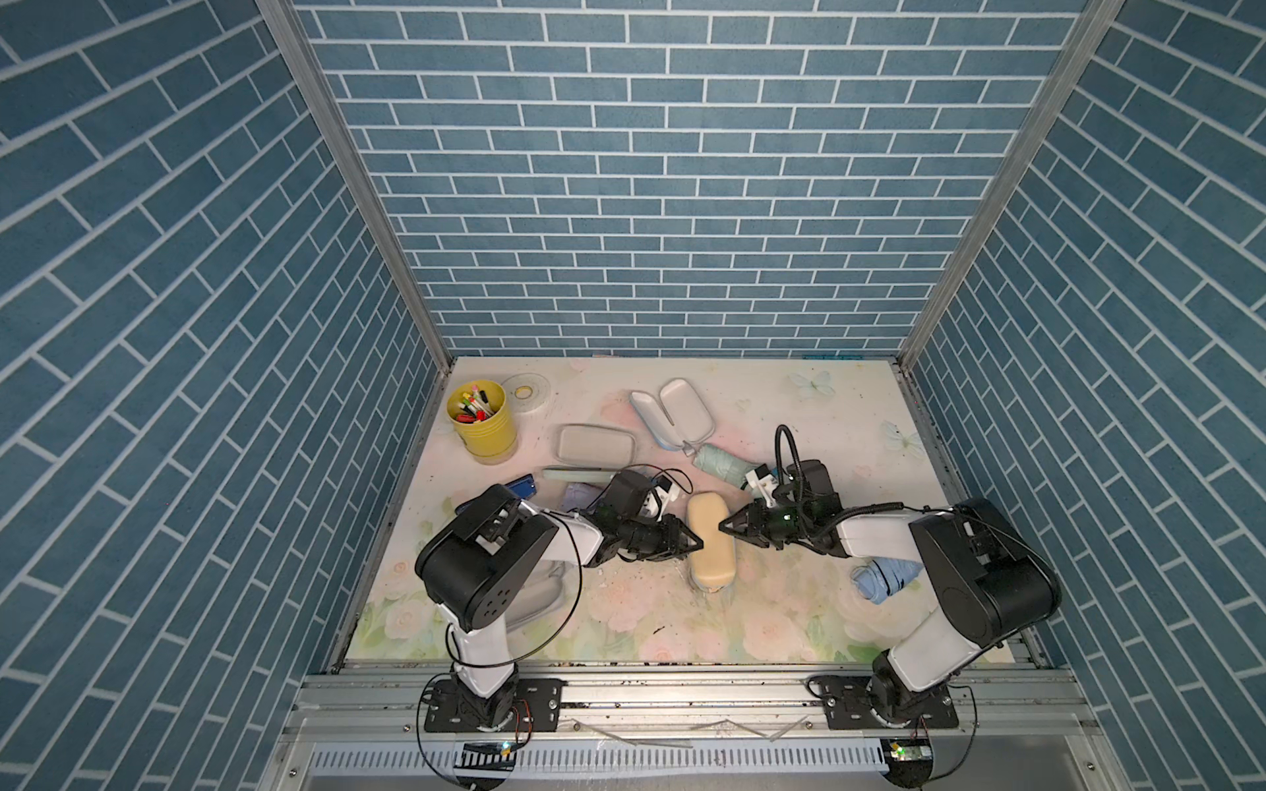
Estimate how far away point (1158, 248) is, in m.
0.645
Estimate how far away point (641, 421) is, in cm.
107.0
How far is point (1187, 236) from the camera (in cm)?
61.1
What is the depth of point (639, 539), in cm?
80.9
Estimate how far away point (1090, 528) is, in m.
0.744
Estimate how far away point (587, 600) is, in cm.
86.0
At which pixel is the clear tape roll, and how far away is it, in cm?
(525, 393), 116.5 cm
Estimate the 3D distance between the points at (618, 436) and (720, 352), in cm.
38.5
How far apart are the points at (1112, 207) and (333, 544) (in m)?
1.346
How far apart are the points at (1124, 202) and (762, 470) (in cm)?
66.2
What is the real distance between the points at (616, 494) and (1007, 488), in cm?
74.5
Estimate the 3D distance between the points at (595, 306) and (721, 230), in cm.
34.1
